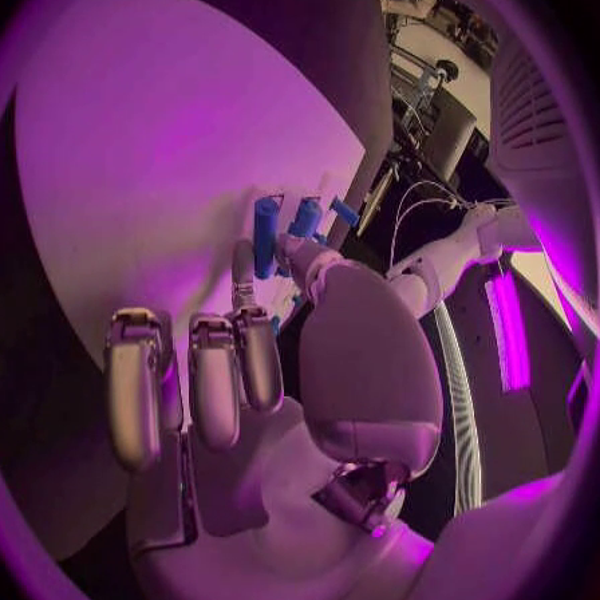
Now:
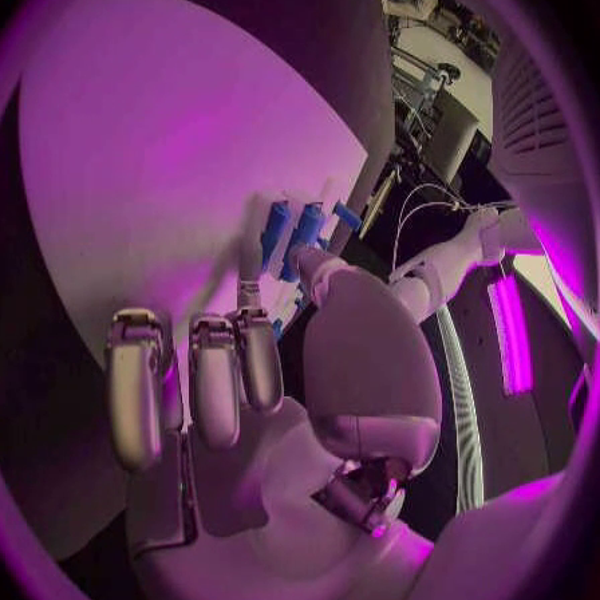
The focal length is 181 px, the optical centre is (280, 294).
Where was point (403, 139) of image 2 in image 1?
[401, 137]
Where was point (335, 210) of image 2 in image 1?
[332, 206]
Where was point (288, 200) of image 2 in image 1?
[285, 194]
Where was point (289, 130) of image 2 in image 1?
[286, 126]
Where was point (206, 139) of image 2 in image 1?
[202, 135]
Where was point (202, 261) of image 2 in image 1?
[198, 258]
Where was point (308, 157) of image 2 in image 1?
[305, 153]
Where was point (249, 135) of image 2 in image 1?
[245, 131]
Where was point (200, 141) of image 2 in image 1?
[195, 136]
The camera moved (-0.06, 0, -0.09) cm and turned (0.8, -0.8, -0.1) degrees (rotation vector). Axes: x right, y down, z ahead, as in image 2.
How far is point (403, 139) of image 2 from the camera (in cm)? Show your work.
Same point in image 1: (401, 137)
Lens distortion: too large to triangulate
Estimated depth ≈ 49.2 cm
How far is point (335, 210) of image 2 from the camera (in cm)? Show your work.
Same point in image 1: (332, 206)
Lens distortion: too large to triangulate
Estimated depth ≈ 24.6 cm
